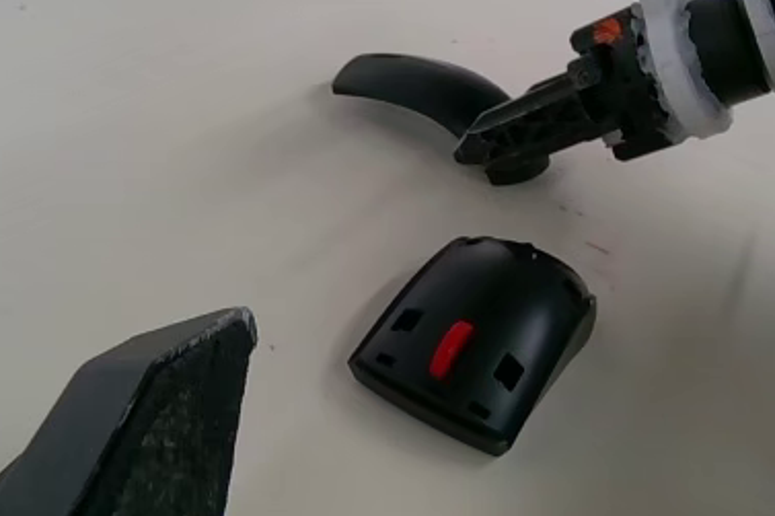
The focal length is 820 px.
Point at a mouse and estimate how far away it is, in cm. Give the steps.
Pixel: (484, 329)
Endpoints: (407, 284), (549, 385)
Span in pixels = sqrt((549 - 407)**2 + (385 - 284)**2) = 174 px
Real span ~ 5.6 cm
Distance from the camera = focal length * real span / span in pixels = 820 * 5.6 / 174 = 26.4 cm
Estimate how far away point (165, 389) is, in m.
0.075
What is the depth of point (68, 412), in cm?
7.0
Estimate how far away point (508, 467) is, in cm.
23.6
